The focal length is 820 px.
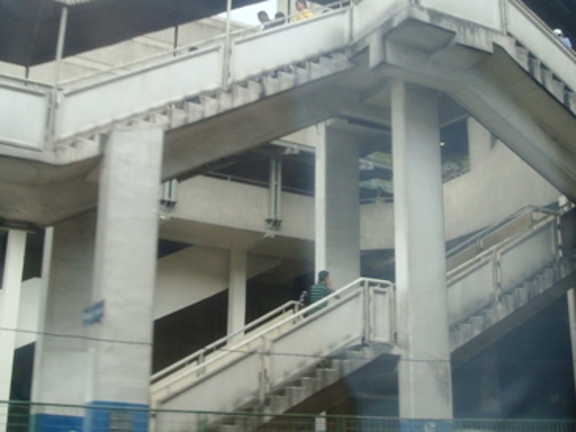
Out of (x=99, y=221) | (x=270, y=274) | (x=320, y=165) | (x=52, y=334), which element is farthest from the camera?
(x=270, y=274)

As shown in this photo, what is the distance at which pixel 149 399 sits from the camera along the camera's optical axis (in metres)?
11.9

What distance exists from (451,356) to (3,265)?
1369 cm

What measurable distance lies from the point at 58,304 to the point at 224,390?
377 cm

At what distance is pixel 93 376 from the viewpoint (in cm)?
1136

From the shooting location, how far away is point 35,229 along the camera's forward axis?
15.0 m

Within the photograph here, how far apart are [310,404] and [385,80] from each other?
20.1ft

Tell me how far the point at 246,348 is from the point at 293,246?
38.6 ft

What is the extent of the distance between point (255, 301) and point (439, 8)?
675 inches

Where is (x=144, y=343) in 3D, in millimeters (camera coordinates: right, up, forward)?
(-2043, -1815, 11765)

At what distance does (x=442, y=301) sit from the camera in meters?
14.3

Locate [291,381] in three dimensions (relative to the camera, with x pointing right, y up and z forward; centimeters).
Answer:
(6, -265, 1331)

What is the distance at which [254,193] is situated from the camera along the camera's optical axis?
948 inches

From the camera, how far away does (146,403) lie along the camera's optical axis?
11731 mm

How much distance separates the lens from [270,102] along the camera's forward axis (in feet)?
46.5

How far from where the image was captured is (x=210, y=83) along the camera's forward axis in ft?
43.9

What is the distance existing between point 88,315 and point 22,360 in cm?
1328

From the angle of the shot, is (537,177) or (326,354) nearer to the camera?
(326,354)

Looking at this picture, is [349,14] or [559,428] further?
[349,14]

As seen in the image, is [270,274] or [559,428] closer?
[559,428]

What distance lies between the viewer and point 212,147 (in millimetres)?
14290

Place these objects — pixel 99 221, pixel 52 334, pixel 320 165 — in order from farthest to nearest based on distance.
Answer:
pixel 320 165 > pixel 52 334 > pixel 99 221

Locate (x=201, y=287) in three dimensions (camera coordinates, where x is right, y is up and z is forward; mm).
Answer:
(-2638, -2155, 24977)
